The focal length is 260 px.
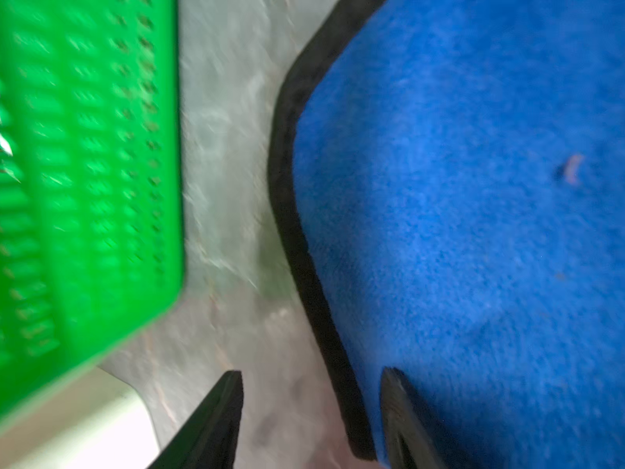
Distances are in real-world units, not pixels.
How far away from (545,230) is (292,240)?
8.0cm

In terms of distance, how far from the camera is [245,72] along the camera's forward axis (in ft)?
0.351

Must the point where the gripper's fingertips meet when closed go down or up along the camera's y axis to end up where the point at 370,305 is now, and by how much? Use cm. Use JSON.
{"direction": "up", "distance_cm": 2.6}

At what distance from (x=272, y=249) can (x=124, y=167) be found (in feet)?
0.220

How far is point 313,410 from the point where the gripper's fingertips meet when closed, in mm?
39

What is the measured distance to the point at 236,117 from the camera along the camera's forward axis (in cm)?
11.4

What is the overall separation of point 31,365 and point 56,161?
66mm

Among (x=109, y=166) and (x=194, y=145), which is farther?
(x=194, y=145)

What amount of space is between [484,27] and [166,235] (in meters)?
0.143

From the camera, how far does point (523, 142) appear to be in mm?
63

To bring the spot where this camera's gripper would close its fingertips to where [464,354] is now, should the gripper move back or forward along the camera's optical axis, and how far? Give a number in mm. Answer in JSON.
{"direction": "back", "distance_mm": 18}

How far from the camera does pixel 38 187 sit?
82 millimetres

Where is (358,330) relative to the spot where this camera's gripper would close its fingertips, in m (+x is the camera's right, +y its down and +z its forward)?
(0.017, -0.016, 0.003)

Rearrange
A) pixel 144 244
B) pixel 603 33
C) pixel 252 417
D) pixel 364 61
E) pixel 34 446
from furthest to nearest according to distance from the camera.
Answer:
pixel 34 446 > pixel 252 417 > pixel 144 244 > pixel 364 61 > pixel 603 33

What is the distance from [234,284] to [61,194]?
7.6cm

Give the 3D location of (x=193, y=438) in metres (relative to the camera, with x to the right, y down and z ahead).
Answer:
(-0.029, 0.047, 0.064)

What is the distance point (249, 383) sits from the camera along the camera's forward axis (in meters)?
0.148

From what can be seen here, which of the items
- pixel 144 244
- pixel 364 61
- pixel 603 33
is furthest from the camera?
pixel 144 244

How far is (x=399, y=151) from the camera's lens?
7.8cm

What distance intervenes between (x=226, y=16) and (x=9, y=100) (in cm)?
7.7

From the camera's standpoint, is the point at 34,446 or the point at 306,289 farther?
the point at 34,446

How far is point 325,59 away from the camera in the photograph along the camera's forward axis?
88mm

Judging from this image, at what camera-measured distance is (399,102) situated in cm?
7.5

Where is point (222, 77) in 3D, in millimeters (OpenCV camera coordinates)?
(-39, -64, 114)

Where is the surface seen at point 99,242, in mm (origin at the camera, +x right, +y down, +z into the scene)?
(-83, 3, 103)

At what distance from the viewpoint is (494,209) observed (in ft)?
0.228

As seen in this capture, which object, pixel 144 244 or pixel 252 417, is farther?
pixel 252 417
